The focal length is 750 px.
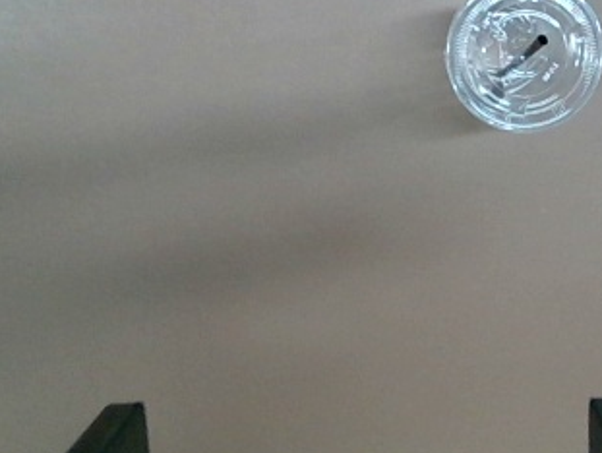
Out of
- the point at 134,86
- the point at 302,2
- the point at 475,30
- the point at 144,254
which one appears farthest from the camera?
the point at 144,254

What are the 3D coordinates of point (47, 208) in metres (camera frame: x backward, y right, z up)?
(-0.681, -0.213, 0.018)

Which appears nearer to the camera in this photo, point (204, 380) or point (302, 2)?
point (302, 2)

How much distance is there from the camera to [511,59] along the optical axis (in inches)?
17.90

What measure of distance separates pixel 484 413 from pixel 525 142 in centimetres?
25.0

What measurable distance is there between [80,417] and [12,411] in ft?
0.204

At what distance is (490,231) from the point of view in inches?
24.56

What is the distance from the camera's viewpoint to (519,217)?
0.616 metres

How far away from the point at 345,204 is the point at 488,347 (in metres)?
0.180

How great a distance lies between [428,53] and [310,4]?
0.335ft

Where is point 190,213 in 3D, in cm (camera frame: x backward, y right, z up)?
(-66.2, -9.1, 1.2)

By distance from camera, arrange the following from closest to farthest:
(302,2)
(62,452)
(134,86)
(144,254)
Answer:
1. (302,2)
2. (134,86)
3. (144,254)
4. (62,452)

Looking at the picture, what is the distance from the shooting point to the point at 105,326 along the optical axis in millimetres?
708

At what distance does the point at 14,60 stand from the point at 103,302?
8.63 inches

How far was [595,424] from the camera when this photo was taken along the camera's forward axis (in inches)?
5.88

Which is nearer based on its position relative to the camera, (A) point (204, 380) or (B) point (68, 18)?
(B) point (68, 18)

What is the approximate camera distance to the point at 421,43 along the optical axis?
23.01 inches

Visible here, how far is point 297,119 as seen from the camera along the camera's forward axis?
2.037 feet

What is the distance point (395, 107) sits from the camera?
60.4 cm

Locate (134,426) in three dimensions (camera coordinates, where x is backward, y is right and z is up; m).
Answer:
(-0.158, -0.031, -0.038)

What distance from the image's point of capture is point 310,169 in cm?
63.2

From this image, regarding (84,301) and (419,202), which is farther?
(84,301)

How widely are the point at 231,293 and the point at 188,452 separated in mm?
163
